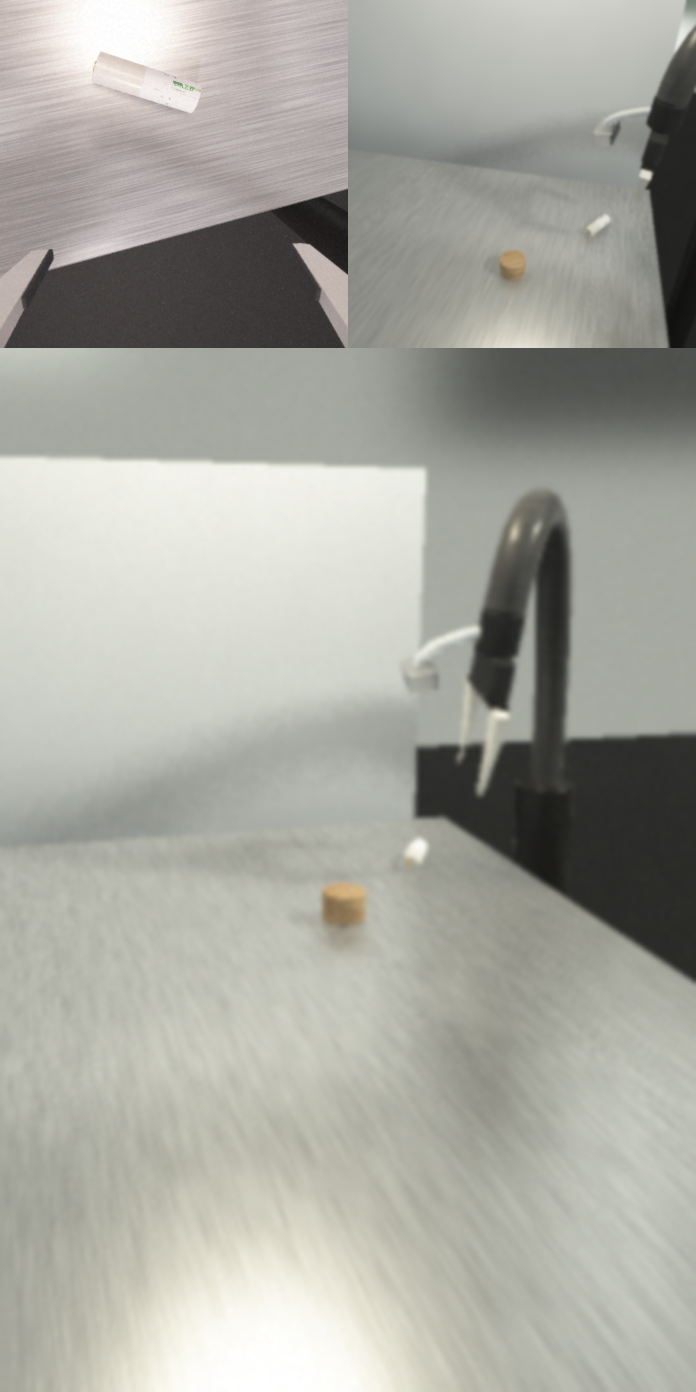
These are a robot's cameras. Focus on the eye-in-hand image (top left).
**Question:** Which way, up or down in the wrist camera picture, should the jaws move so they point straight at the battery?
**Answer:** Up

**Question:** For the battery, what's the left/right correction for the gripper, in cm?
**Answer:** 1.5 cm to the left

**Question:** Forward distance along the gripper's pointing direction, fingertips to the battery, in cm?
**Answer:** 9.3 cm

